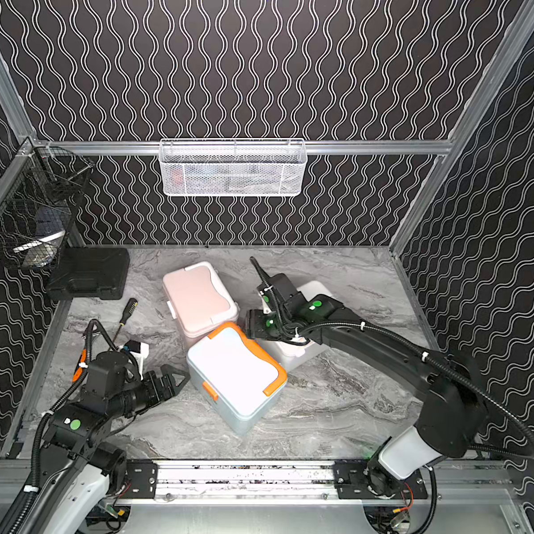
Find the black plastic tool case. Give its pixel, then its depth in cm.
(104, 271), 109.3 cm
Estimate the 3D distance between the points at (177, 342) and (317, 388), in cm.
41.4
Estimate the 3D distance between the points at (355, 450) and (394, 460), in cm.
20.3
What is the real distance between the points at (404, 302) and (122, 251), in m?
0.956
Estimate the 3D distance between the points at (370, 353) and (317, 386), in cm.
42.9
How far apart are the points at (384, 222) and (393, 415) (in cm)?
66.0
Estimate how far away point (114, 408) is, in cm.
60.3
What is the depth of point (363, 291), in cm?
111.1
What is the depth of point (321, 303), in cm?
60.2
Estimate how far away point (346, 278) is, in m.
1.140
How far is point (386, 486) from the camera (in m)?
0.661
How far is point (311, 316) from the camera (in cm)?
58.5
